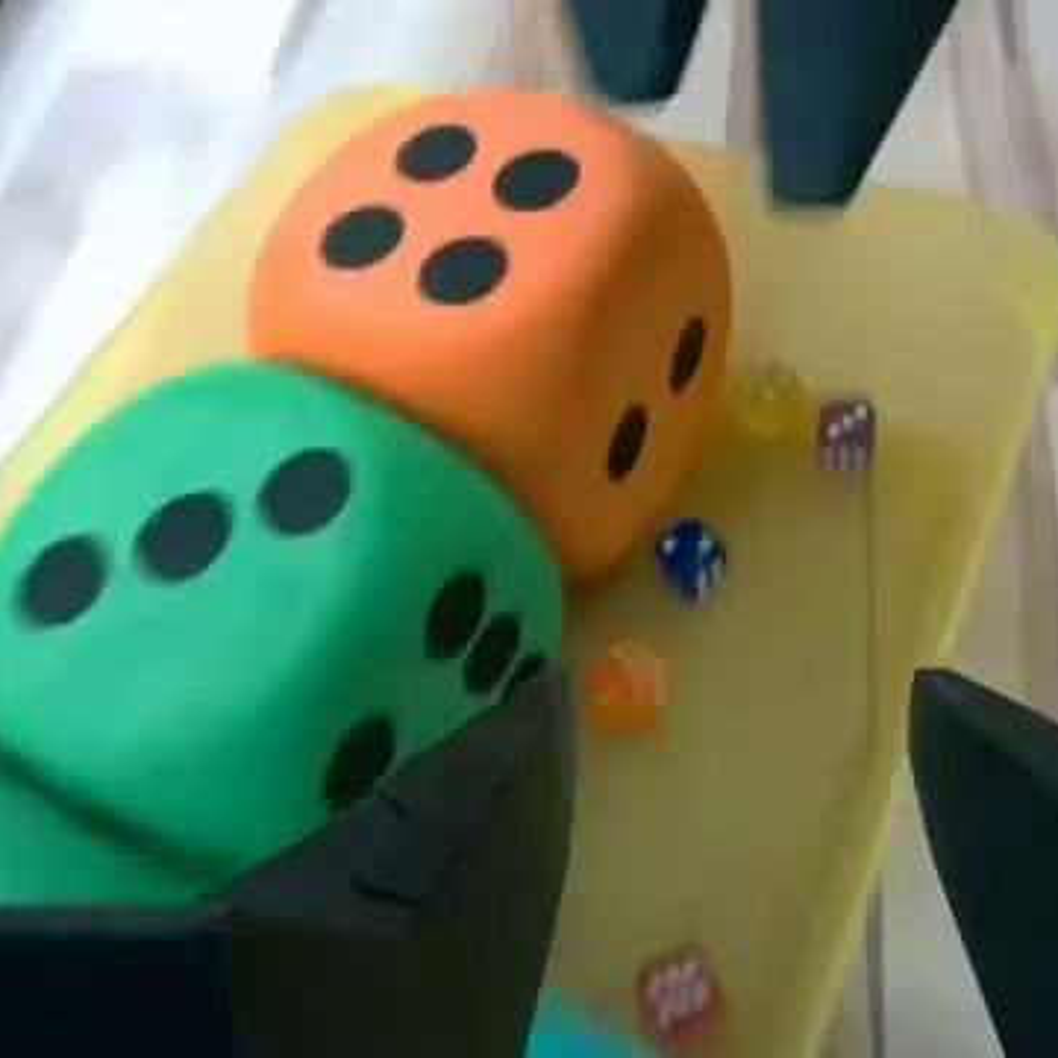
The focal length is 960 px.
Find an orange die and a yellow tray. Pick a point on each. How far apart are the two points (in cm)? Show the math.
Orange die: pixel (489, 277), depth ~ 17.3 cm
Yellow tray: pixel (789, 750), depth ~ 20.6 cm
Offset in the image plane ~ 11.0 cm
Depth offset = 20.6 - 17.3 = 3.3 cm
Distance = sqrt(offset in the image plane**2 + depth offset**2) = sqrt(11.0**2 + 3.3**2) = 11.5 cm
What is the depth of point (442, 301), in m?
0.17
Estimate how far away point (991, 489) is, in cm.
23.1
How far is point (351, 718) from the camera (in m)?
0.15
